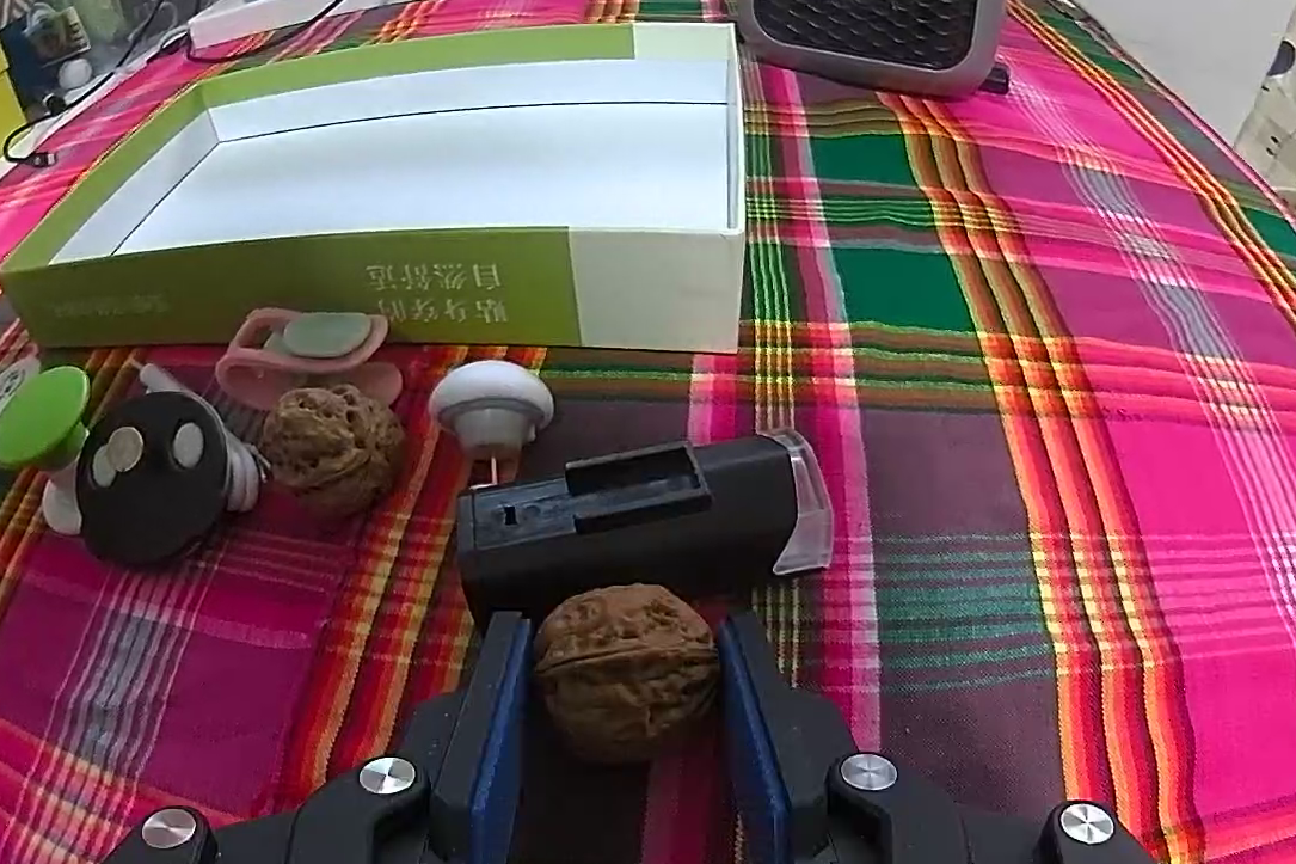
- If a cursor moved straight across the picture from right to left, would it pass the black disc before the walnut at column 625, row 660?
= no
- A cursor meant for the black disc was placed on the walnut by mistake. Which direction, as seen in this photo, corrects it: left or right?
= left
- With y pointing up, when moving the mouse from the walnut to the black disc, is the vertical offset positive or negative?
= positive
